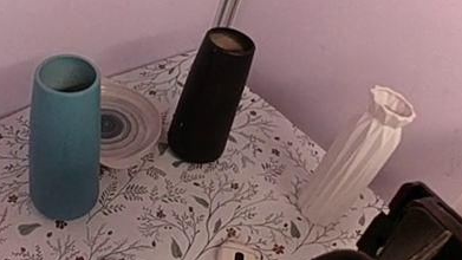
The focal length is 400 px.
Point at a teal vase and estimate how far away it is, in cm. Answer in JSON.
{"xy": [64, 116], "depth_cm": 38.4}
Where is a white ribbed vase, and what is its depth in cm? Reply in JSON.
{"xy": [366, 144], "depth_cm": 52.2}
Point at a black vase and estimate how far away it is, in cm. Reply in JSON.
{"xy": [212, 95], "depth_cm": 55.9}
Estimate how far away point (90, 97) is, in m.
0.391
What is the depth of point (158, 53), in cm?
80.9
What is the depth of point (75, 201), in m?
0.488
